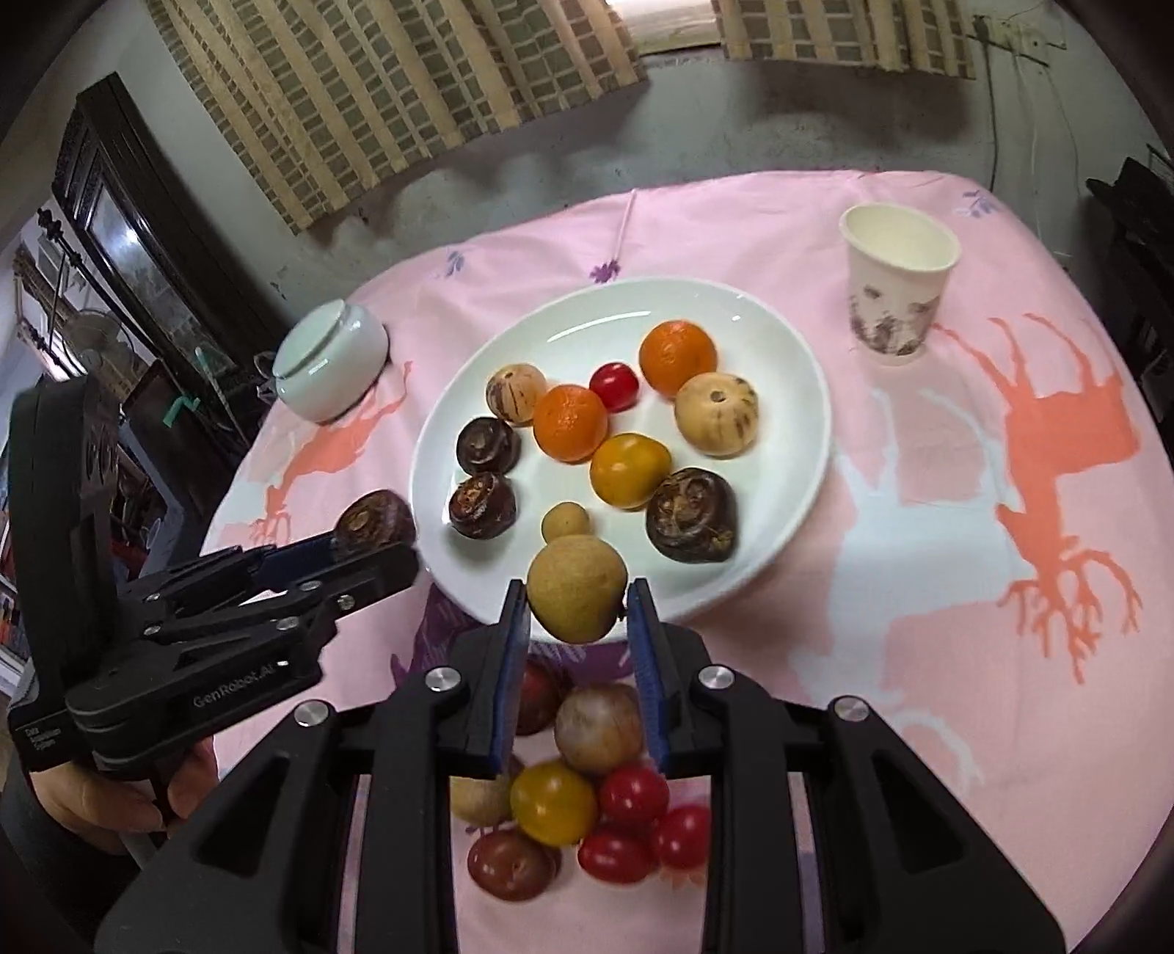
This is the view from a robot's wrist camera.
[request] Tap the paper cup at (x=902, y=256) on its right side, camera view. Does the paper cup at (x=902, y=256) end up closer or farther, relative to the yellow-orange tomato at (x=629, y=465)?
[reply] closer
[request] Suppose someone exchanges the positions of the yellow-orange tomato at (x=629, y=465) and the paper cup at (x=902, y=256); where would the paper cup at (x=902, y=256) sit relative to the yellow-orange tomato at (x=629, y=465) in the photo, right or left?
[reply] left
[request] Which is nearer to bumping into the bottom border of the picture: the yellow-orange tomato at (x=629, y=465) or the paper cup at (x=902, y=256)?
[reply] the yellow-orange tomato
